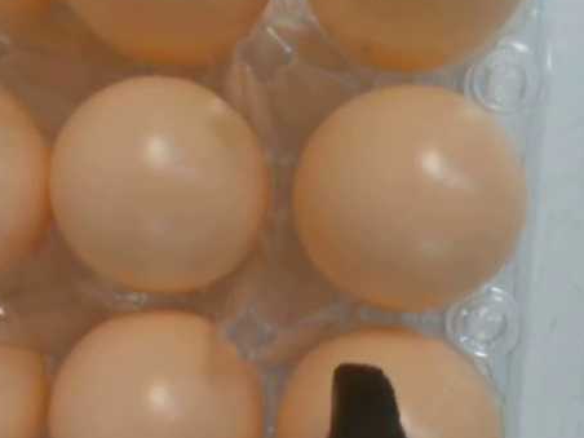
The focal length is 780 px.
**Set the gripper width for the egg @ (410, 199): how wide is it?**
About 1.8 inches

